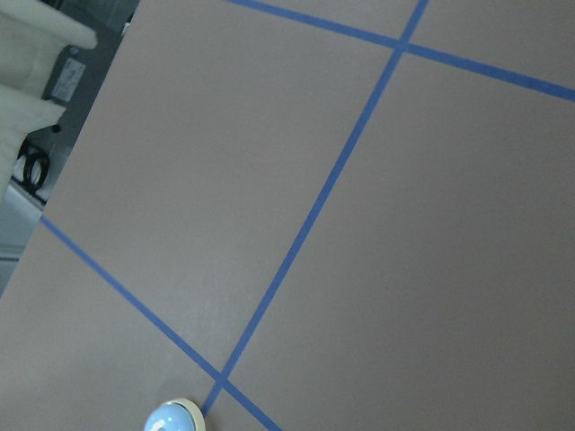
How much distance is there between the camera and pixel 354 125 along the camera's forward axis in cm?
43.1

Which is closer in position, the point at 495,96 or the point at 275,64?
the point at 495,96

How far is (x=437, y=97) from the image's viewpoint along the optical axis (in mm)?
397

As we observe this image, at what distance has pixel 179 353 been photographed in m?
0.49

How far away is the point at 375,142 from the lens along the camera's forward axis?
418mm

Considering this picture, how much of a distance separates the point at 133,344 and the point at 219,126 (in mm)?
292

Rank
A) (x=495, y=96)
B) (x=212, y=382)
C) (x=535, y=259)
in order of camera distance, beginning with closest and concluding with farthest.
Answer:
(x=535, y=259) < (x=495, y=96) < (x=212, y=382)

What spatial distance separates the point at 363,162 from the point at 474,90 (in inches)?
4.72

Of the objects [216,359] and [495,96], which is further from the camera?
[216,359]

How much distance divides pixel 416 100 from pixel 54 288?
1.799 ft

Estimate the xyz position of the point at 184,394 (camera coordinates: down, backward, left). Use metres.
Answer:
(0.203, -0.476, 0.117)

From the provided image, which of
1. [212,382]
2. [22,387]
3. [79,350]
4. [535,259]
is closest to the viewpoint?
[535,259]

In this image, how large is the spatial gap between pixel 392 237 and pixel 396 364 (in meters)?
0.12

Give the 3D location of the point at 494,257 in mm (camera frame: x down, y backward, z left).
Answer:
(34, -356, -177)

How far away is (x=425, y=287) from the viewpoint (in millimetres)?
377

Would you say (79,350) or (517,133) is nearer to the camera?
(517,133)

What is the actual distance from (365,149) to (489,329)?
200mm

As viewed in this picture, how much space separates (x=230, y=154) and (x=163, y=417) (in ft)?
0.98

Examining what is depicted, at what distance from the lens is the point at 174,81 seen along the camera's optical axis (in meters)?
0.56

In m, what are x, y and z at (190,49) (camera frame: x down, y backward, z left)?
(-0.222, -0.552, 0.129)

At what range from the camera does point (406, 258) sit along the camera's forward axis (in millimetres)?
389

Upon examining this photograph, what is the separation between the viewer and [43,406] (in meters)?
0.58

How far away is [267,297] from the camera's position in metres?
0.45
